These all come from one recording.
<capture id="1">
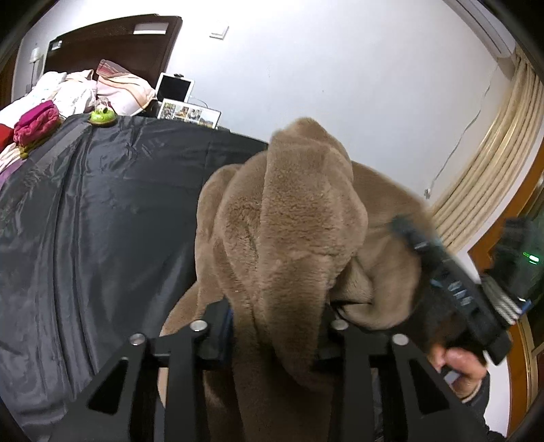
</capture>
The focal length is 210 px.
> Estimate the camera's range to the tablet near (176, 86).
29.3 inches, roughly.
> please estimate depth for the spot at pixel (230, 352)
I'd say 2.9 inches.
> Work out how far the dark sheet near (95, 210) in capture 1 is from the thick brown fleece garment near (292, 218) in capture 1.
Somewhere around 10.8 inches.
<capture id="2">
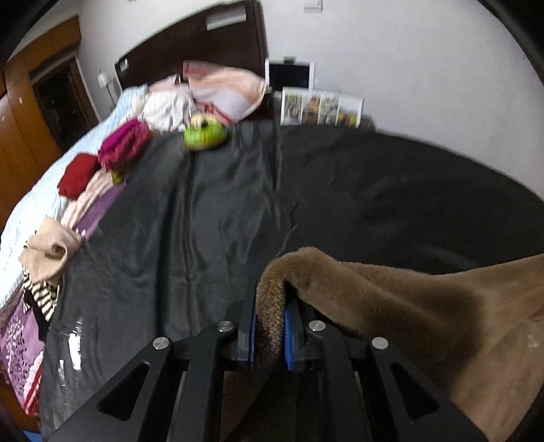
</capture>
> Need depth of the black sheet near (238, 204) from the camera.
8.5 inches from the camera.
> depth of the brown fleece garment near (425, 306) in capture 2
About 3.5 inches from the camera.
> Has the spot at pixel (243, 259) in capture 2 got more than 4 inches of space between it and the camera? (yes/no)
yes
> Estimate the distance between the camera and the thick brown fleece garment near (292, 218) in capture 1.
3.3 inches.
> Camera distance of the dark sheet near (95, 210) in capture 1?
Depth: 8.4 inches.
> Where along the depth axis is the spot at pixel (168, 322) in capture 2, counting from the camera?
The depth is 5.8 inches.
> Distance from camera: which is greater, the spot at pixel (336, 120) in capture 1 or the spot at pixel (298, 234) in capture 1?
The spot at pixel (336, 120) in capture 1, by depth.
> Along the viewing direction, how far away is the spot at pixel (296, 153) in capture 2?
10.3 inches from the camera.
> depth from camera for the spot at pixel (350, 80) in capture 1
Roughly 32.1 inches from the viewpoint.
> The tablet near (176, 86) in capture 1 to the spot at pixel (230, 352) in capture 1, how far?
Somewhere around 43.1 inches.
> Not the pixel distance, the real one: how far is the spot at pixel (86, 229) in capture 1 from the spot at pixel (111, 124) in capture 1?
I'd say 13.0 inches.
